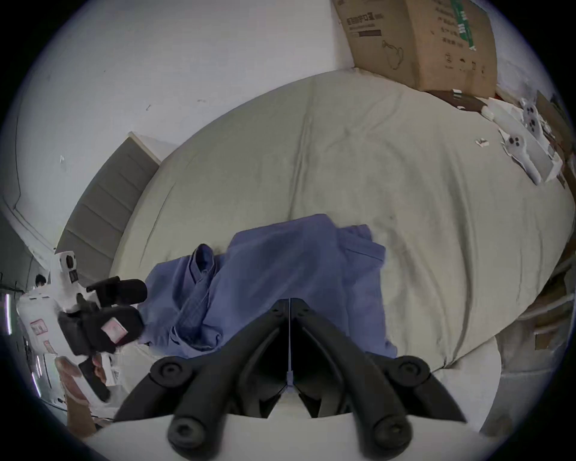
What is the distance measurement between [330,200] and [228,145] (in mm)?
423

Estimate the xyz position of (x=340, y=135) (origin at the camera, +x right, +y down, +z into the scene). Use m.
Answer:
(0.104, -0.189, 0.293)

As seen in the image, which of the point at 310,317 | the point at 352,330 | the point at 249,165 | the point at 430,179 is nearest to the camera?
the point at 310,317

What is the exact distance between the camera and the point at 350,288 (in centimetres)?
15.5

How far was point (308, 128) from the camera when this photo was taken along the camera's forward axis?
1.137ft

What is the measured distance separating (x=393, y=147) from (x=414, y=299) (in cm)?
23.7

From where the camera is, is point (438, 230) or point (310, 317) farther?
point (438, 230)

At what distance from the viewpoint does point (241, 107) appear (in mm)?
749

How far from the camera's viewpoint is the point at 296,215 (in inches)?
9.22

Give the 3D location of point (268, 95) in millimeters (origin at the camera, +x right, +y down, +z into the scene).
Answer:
(-102, -702, 701)

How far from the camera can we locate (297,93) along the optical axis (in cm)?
54.8

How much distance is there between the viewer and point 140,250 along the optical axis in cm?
41.2

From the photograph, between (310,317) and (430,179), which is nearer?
(310,317)

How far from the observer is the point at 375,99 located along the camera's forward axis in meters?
0.334

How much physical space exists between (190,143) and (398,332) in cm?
114.0

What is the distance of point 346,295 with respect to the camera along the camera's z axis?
152mm

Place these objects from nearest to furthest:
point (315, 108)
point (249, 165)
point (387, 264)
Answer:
1. point (387, 264)
2. point (249, 165)
3. point (315, 108)

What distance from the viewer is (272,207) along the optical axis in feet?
0.852

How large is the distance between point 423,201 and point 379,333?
166mm

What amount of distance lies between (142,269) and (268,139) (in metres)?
0.486

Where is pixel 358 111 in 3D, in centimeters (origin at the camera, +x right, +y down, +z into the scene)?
(16.8, -28.6, 32.2)

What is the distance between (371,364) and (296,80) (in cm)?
113.5

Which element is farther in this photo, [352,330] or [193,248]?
[193,248]
